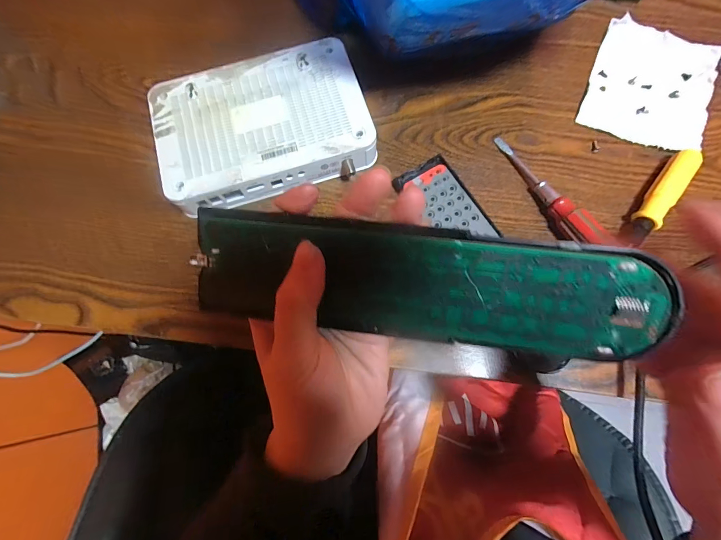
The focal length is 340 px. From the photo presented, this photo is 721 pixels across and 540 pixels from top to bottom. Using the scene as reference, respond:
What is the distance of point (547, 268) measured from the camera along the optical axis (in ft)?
0.425

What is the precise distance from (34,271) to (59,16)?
0.265m

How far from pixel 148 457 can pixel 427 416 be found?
1.255 feet

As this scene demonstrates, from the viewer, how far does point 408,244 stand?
13.9cm

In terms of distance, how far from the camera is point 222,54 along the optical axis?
354 millimetres

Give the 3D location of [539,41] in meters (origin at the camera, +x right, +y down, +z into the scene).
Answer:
(0.179, -0.229, 0.342)

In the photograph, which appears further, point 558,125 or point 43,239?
point 558,125

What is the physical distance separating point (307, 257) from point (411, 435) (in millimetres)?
192

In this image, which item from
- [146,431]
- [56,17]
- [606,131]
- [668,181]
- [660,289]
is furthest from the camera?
[146,431]

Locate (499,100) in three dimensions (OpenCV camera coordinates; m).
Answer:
(0.131, -0.160, 0.322)

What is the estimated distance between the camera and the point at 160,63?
1.109 ft

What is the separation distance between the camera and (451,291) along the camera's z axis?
139mm

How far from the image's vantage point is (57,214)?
289 millimetres

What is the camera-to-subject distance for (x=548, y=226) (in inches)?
11.38

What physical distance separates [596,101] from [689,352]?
0.873 feet

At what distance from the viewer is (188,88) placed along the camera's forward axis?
294 mm

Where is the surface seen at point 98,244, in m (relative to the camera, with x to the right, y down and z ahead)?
(-0.219, -0.021, 0.285)

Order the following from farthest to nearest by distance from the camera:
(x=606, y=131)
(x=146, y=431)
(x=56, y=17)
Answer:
(x=146, y=431), (x=56, y=17), (x=606, y=131)

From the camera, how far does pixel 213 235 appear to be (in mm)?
153

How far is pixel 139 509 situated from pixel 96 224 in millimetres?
352

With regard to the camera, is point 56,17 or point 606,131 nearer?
point 606,131

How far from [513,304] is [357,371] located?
0.078 meters

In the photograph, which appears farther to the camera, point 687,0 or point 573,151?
point 687,0
